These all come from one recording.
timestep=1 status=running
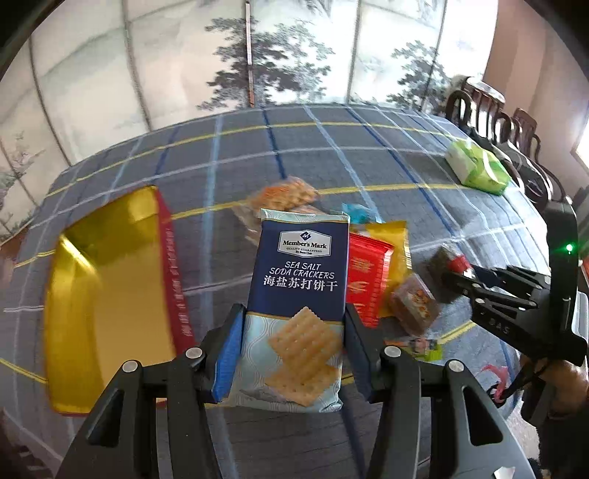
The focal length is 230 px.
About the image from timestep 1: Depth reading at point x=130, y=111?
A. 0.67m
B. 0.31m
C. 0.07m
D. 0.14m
A. 0.67m

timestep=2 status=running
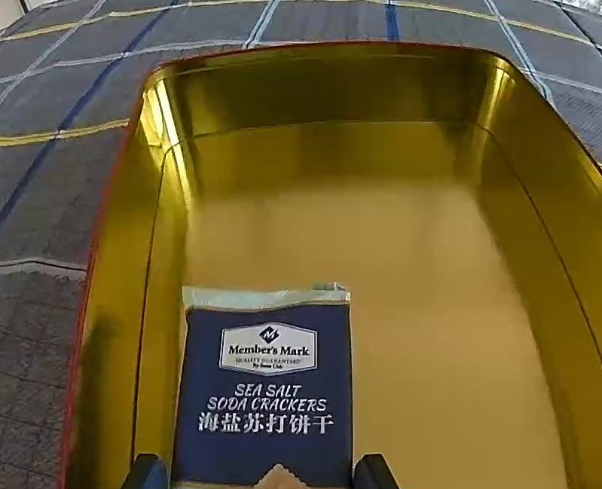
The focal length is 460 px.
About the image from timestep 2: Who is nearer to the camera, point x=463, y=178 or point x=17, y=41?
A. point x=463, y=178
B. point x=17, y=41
A. point x=463, y=178

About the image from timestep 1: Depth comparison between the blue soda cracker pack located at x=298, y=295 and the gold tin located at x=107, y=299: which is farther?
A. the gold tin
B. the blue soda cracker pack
A. the gold tin

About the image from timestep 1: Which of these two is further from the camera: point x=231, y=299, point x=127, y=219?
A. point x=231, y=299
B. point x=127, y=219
B. point x=127, y=219

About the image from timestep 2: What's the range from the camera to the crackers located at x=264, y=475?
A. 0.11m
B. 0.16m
A. 0.11m

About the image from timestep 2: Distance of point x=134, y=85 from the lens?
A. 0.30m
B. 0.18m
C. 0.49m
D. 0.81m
A. 0.30m

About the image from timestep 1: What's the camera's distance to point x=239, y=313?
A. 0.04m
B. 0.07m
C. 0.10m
C. 0.10m

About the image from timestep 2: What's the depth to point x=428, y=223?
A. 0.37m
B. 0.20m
B. 0.20m

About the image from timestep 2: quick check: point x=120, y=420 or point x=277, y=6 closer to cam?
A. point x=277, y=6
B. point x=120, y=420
B. point x=120, y=420

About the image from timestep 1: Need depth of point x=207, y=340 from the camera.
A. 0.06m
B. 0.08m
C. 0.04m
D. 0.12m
B. 0.08m

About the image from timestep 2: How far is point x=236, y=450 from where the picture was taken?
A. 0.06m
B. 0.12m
B. 0.12m

